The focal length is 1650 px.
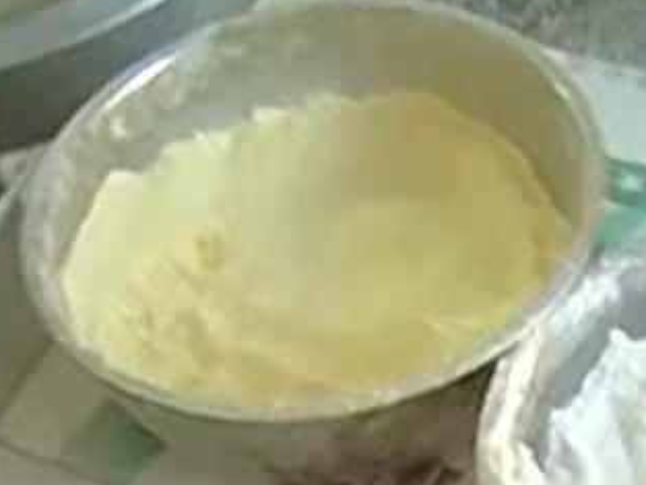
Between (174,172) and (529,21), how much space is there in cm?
114.4

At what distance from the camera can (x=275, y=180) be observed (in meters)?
0.851

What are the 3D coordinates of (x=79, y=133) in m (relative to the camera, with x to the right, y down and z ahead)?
(-0.113, -0.052, 0.803)

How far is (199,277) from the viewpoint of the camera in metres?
0.819

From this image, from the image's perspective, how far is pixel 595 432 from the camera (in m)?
0.703

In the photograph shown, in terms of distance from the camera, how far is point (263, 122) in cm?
85.6

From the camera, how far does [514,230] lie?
778 mm

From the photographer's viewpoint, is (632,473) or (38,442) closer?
(632,473)

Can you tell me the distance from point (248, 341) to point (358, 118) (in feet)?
0.470

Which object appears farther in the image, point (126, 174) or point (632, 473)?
point (126, 174)

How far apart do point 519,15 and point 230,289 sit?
1.173 metres

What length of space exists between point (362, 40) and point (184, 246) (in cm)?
13.5

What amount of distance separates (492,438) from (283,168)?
25.8cm

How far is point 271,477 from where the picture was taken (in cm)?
73.6

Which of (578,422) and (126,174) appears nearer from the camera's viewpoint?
(578,422)

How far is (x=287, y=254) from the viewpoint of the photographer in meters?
0.823

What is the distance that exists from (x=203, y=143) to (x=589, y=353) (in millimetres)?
248

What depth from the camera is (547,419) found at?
68.7 centimetres

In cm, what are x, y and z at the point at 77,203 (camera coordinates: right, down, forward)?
(-11.1, -1.8, 78.2)

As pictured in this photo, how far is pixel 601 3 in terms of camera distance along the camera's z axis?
1881 mm

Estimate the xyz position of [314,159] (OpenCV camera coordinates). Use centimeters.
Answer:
(-0.4, -4.2, 85.2)
